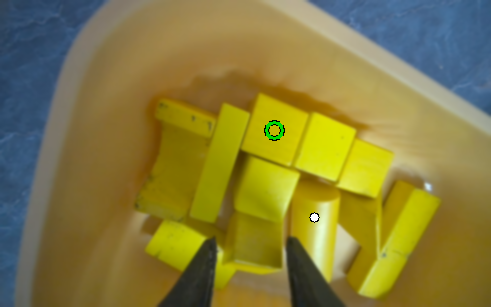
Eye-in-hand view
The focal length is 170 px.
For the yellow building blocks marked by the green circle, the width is 2.9 cm.
